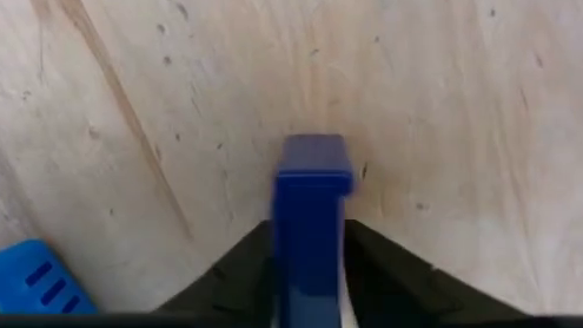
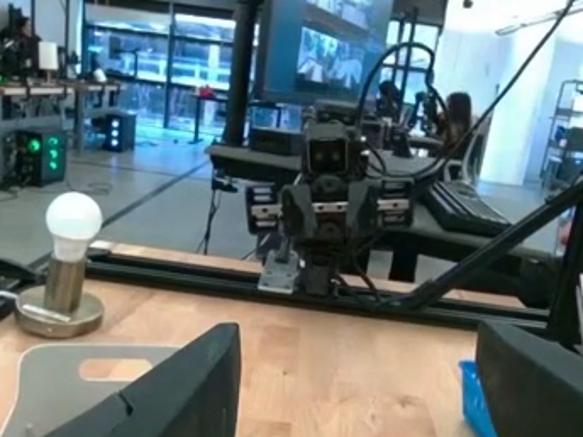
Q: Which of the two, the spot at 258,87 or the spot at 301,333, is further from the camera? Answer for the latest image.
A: the spot at 258,87
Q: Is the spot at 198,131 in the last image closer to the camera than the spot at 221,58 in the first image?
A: nope
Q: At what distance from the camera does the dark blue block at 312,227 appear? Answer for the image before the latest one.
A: approximately 3.0 inches
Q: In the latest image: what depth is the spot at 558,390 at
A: approximately 3.0 inches
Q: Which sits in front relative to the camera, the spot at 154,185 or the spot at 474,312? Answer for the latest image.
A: the spot at 474,312
